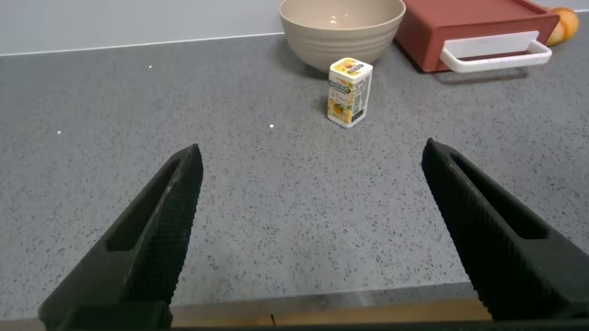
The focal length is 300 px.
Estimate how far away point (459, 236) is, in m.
0.095
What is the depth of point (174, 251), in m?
0.089
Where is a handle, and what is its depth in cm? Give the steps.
Position in the image: (520, 41)
Endpoints: (440, 58), (546, 46)
Span in the image = sqrt((546 - 440)^2 + (58 - 46)^2) = 107 px
Actual span ≈ 15.6 cm
Distance from the camera = focal length * actual span / span in the image = 300 * 15.6 / 107 = 43.7 cm
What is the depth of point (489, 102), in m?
0.431
